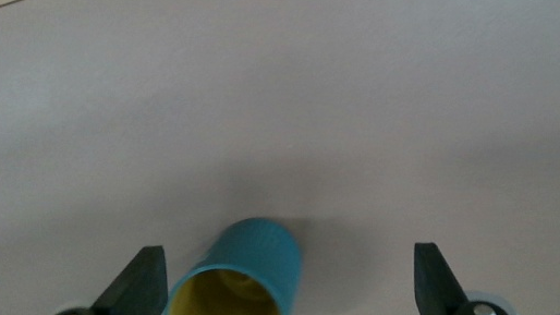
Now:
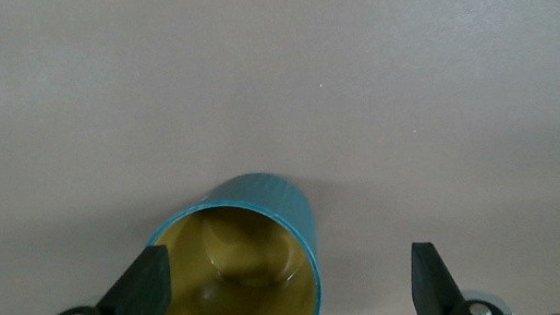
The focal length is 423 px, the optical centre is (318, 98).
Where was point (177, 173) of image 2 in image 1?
[193, 223]
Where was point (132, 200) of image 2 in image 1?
[164, 246]
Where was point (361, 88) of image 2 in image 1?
[322, 142]
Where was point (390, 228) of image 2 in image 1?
[360, 246]
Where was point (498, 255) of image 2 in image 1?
[448, 259]
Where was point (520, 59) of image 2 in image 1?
[448, 101]
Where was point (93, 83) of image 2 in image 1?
[121, 164]
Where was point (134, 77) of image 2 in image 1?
[150, 156]
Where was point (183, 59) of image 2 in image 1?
[184, 137]
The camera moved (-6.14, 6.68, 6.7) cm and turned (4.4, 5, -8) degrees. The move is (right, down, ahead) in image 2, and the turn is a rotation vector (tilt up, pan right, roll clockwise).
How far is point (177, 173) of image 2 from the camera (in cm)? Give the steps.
Match in image 1: (193, 223)
Lens distortion: small
Without the rotation = (193, 223) rotated by (-4.4, -5, 8) degrees = (128, 241)
Shift in y = 241 − 173 = 68 px
Pixels from centre = 241 − 98 = 143 px
Depth = (focal length × move down − pixels from centre × move ahead) / shift = (423 × 6.68 − 143 × 6.7) / 68 = (2825.64 − 958.1) / 68 = 1867.54 / 68 = 27.5 cm
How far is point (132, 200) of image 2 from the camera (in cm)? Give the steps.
Match in image 1: (164, 246)
Lens distortion: small
Without the rotation = (164, 246) rotated by (-4.4, -5, 8) degrees = (92, 263)
Shift in y = 263 − 200 = 63 px
Pixels from centre = 263 − 98 = 165 px
Depth = (focal length × move down − pixels from centre × move ahead) / shift = (423 × 6.68 − 165 × 6.7) / 63 = (2825.64 − 1105.5) / 63 = 1720.14 / 63 = 27.3 cm
